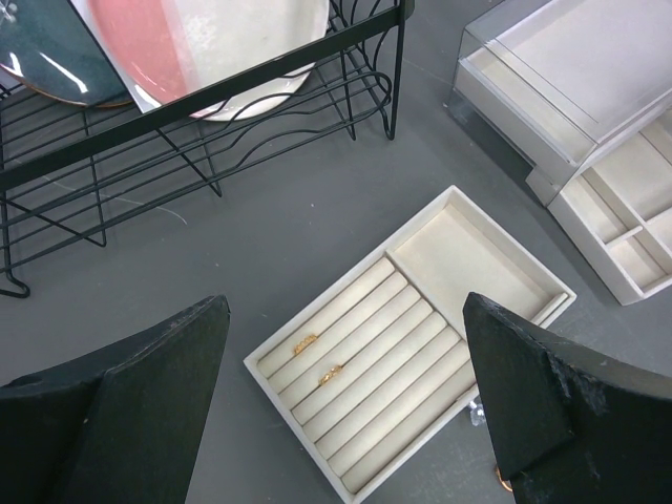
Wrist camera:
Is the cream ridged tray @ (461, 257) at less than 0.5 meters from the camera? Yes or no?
yes

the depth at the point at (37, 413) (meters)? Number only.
0.059

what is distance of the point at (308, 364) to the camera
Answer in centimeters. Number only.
32.7

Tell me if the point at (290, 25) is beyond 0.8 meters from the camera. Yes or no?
no

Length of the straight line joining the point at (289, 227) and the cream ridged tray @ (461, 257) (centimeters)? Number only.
15.8

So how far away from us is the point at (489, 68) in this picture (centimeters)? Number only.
34.7

